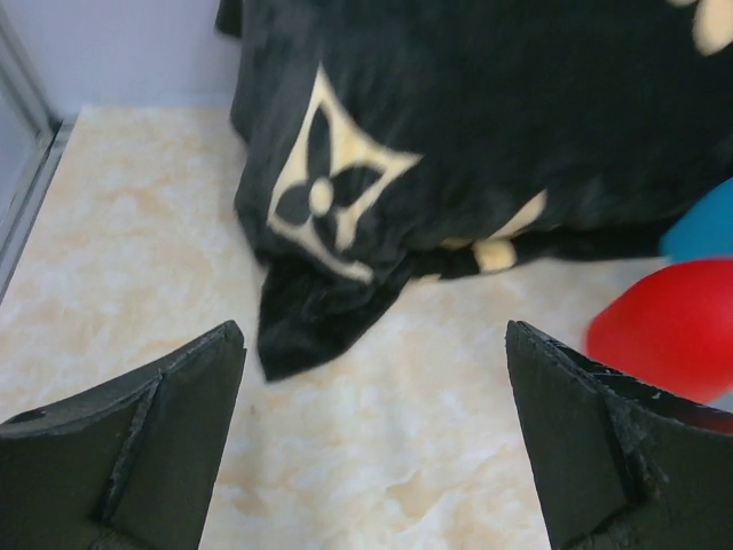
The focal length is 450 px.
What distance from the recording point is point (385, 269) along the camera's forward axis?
0.394m

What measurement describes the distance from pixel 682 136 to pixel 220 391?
41.7cm

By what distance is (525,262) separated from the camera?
44.4cm

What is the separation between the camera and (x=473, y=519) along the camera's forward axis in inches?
12.25

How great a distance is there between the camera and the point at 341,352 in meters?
0.368

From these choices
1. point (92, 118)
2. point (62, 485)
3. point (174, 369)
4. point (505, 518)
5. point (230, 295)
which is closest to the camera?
point (62, 485)

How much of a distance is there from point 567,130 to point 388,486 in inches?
11.65

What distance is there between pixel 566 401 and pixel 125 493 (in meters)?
0.092

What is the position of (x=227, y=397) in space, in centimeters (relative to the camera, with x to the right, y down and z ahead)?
(-4.3, 3.6, 13.2)

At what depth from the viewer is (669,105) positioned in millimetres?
354

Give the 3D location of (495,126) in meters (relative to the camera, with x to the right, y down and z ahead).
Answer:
(0.091, -0.110, 0.329)

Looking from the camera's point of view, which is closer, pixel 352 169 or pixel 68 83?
pixel 352 169

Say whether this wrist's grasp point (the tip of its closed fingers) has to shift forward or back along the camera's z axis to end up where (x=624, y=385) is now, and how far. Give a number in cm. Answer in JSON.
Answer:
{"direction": "back", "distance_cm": 5.8}

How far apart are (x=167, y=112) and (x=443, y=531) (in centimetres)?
52.2

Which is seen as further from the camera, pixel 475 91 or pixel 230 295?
pixel 230 295

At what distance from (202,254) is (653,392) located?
1.292 feet

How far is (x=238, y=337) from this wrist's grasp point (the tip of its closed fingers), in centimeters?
4.5

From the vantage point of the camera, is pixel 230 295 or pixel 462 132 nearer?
pixel 462 132

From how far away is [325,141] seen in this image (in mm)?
326

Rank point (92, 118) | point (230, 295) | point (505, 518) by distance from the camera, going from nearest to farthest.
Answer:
point (505, 518)
point (230, 295)
point (92, 118)

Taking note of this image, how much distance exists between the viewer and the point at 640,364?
0.872ft

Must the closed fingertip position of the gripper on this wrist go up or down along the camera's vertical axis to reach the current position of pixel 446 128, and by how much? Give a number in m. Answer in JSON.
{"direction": "up", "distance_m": 0.126}

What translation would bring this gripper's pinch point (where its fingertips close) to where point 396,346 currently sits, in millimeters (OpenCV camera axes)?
(20, 41, 234)

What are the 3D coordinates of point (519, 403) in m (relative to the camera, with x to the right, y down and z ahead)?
(0.045, 0.039, 0.136)

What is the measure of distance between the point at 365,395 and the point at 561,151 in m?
0.244

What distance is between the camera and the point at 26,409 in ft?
1.063

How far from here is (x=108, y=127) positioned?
50.6 centimetres
